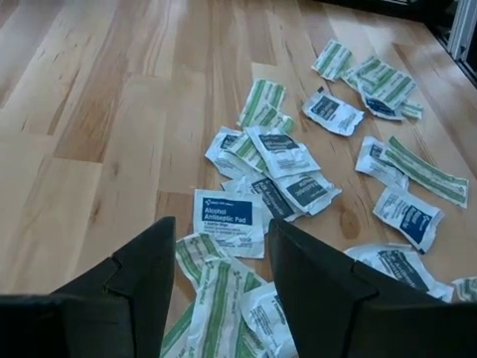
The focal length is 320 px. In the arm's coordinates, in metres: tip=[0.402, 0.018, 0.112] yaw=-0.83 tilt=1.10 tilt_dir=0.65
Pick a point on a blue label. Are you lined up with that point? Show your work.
Blue label: pixel (232, 212)
Going straight down, the gripper lands at: (188, 332)
Error right in the picture ≈ 0.031 m
Error up in the picture ≈ 0.086 m
Picture right, in the arm's axes = (cos(yaw), sin(yaw)) = (cos(-0.83), sin(-0.83)) = (0.675, -0.738)
Picture up, in the arm's axes = (-sin(yaw), cos(yaw)) = (0.738, 0.675)
Move = error right * picture right + error up * picture up = 0.031 * (0.675, -0.738) + 0.086 * (0.738, 0.675) = (0.084, 0.035) m
Goal = tip + move = (0.402, 0.018) + (0.084, 0.035) = (0.486, 0.053) m
Distance to move = sqrt(0.084^2 + 0.035^2) = 0.091 m
Lined up (within 0.02 m)? 0.091 >= 0.02, so no
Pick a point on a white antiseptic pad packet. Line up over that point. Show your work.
White antiseptic pad packet: pixel (401, 210)
Going straight down, the gripper lands at: (188, 332)
Error right in the picture ≈ 0.179 m
Error up in the picture ≈ 0.104 m
Picture right, in the arm's axes = (cos(yaw), sin(yaw)) = (cos(-0.83), sin(-0.83)) = (0.675, -0.738)
Picture up, in the arm's axes = (-sin(yaw), cos(yaw)) = (0.738, 0.675)
Move = error right * picture right + error up * picture up = 0.179 * (0.675, -0.738) + 0.104 * (0.738, 0.675) = (0.198, -0.062) m
Goal = tip + move = (0.402, 0.018) + (0.198, -0.062) = (0.600, -0.044) m
Distance to move = sqrt(0.198^2 + (-0.062)^2) = 0.207 m
Lined up before the move (within 0.02 m)? 0.207 >= 0.02, so no
